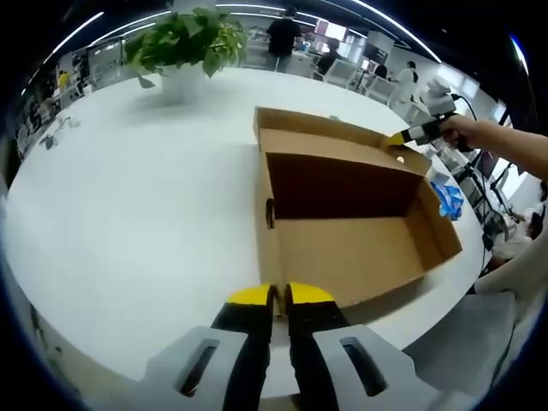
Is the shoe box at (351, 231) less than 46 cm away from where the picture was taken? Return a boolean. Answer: true
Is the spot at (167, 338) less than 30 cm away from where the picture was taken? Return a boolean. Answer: true
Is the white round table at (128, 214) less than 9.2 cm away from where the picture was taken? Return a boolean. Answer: false
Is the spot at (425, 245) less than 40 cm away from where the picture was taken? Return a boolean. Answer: true
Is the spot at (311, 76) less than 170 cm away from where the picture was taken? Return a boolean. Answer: false
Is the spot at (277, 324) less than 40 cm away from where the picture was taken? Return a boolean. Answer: true
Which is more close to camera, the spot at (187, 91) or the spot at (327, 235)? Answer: the spot at (327, 235)
